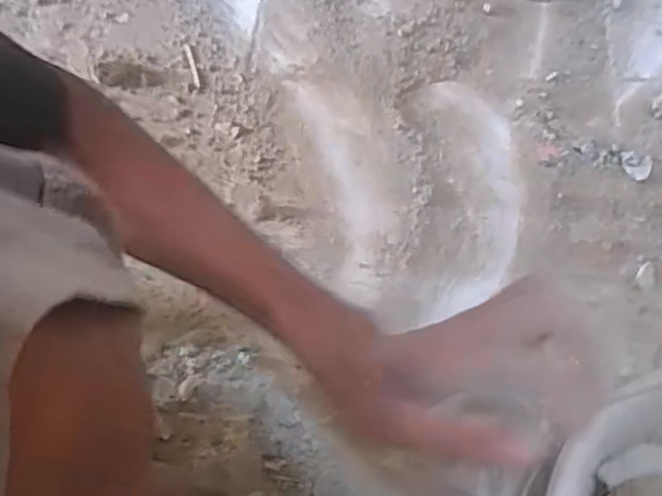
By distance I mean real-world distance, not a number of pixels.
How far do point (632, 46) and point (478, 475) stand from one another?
0.528 meters

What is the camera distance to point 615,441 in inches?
15.74

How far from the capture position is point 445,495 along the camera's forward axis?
1.704 feet

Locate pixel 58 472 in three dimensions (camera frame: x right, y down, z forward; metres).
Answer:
(-0.071, 0.060, 0.183)

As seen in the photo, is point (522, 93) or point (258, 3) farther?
point (258, 3)

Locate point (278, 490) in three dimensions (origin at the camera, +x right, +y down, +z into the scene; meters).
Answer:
(-0.042, 0.200, 0.541)

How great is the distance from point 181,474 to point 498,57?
55.4 cm

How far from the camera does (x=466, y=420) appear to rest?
0.544 m

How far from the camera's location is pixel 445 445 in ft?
1.773

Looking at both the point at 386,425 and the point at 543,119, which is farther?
the point at 543,119

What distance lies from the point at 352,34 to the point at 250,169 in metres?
0.215

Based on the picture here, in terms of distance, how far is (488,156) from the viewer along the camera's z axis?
2.314 ft

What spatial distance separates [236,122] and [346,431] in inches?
14.92

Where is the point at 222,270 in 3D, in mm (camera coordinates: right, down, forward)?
(-59, 15, 395)

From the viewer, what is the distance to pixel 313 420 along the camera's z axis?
57.2cm

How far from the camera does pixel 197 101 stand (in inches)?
31.60

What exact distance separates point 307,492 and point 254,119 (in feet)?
1.374

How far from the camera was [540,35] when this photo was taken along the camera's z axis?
789 millimetres

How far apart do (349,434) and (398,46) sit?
466mm

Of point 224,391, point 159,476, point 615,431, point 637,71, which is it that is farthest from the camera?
point 637,71

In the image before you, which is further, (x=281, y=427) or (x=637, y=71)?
(x=637, y=71)

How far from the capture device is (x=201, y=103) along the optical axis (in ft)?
2.624

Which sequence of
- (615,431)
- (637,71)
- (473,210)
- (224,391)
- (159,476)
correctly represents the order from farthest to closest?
1. (637,71)
2. (473,210)
3. (224,391)
4. (159,476)
5. (615,431)
